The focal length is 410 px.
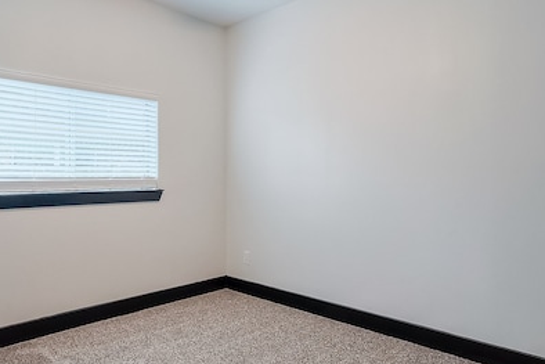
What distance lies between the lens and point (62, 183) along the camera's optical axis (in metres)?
2.87

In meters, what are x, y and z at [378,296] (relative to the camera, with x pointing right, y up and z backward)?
(0.76, -0.84, -3.10)

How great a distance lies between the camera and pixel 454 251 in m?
2.76

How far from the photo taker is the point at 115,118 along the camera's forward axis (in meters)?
3.22

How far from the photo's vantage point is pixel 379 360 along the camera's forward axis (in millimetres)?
2593

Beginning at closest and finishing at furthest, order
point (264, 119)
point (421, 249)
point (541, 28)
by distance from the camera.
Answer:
point (541, 28) → point (421, 249) → point (264, 119)

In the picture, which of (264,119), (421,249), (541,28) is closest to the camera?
(541,28)

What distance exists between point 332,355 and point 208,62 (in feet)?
9.15

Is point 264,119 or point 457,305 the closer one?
point 457,305

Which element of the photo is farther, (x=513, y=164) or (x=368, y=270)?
(x=368, y=270)

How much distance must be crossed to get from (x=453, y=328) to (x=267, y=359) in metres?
1.20

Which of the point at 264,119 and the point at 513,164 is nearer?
the point at 513,164

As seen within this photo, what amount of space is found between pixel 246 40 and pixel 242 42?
0.18 feet

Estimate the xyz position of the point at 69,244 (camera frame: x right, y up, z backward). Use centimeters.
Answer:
(-151, -46, -291)

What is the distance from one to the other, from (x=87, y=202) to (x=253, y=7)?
86.8 inches

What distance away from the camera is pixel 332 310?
3331 millimetres

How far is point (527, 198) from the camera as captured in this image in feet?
8.15

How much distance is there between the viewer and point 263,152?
3.82m

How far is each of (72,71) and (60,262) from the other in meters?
1.41

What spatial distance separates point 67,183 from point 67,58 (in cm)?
91

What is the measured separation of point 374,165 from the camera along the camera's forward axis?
3.11 m

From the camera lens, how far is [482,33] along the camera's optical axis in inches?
104

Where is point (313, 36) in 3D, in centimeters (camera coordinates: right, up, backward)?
(32, 120, -345)
